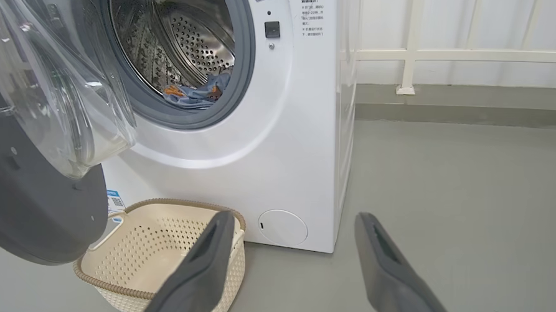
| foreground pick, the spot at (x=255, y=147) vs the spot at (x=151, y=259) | spot at (x=255, y=147) |
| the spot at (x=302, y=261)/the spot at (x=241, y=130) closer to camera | spot at (x=241, y=130) |
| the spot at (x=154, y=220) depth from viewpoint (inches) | 25.7 |
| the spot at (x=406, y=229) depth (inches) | 26.6 |
